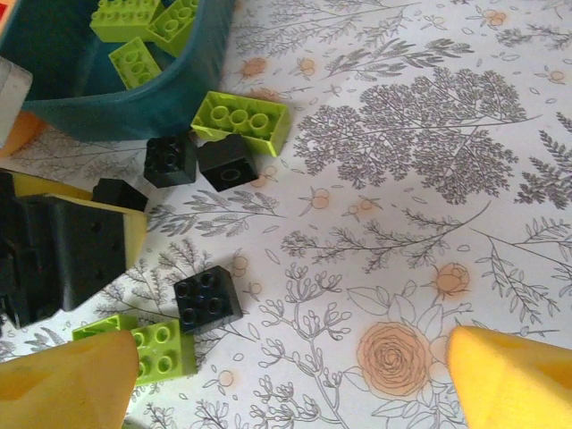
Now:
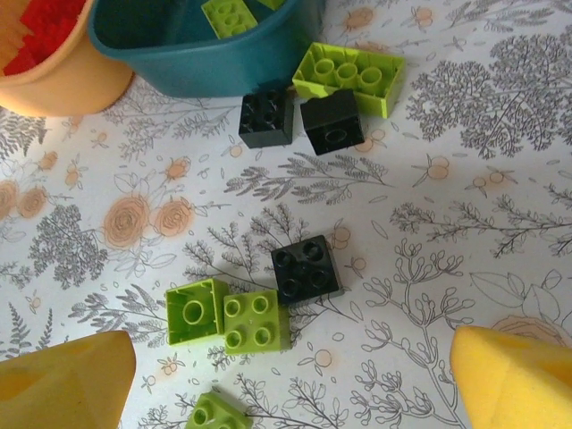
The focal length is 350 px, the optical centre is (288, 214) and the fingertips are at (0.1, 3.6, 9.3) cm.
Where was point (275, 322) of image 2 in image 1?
[177, 349]
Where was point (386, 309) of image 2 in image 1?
[279, 327]
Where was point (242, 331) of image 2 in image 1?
[147, 361]
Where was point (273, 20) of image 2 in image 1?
[170, 71]
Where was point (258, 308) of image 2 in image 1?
[161, 338]
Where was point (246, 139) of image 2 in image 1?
[152, 180]
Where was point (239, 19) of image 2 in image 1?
[144, 67]
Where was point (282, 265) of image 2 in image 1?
[183, 296]
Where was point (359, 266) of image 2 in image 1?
[256, 291]
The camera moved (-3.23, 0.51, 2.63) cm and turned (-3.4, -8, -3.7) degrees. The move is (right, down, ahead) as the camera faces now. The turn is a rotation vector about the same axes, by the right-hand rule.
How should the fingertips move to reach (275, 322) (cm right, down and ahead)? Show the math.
Same point in image 1: (177, 349)
Lens distortion: small
With the camera's turn undone = (177, 349) rotated by (3.4, 8, 3.7) degrees = (223, 316)
Shift in x = 223 − 275 = -52 px
Pixels from centre = 223 − 288 = -65 px
Depth = (focal length × move right − pixels from centre × move ahead) ÷ shift = (350 × (-3.23) − (-65) × 2.63) ÷ (-52) = (-1130.5 − (-170.95)) ÷ (-52) = -959.55 ÷ (-52) = 18.5 cm
Right of the camera = (x − centre x) × depth ÷ focal length = (275 − 288) × 18.5 ÷ 350 = -0.7 cm
Down from the camera = (y − centre y) × depth ÷ focal length = (322 − 214) × 18.5 ÷ 350 = 5.7 cm
Offset = (right, down, depth) − fingertips = (-0.7, 5.7, 18.5) − (0.1, 3.6, 9.3) = (-0.8, 2.1, 9.2) cm
Between the fingers? no
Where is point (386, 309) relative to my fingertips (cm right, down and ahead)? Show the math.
Same point in image 1: (279, 327)
Lens distortion: small
With the camera's turn undone = (279, 327) rotated by (3.4, 8, 3.7) degrees = (321, 306)
Shift in x = 321 − 386 = -65 px
Pixels from centre = 321 − 288 = 33 px
Depth = (focal length × move right − pixels from centre × move ahead) ÷ shift = (350 × (-3.23) − 33 × 2.63) ÷ (-65) = (-1130.5 − 86.79) ÷ (-65) = -1217.29 ÷ (-65) = 18.7 cm
Right of the camera = (x − centre x) × depth ÷ focal length = (386 − 288) × 18.7 ÷ 350 = 5.2 cm
Down from the camera = (y − centre y) × depth ÷ focal length = (309 − 214) × 18.7 ÷ 350 = 5.1 cm
Offset = (right, down, depth) − fingertips = (5.2, 5.1, 18.7) − (0.1, 3.6, 9.3) = (5.1, 1.5, 9.4) cm
Between the fingers? no
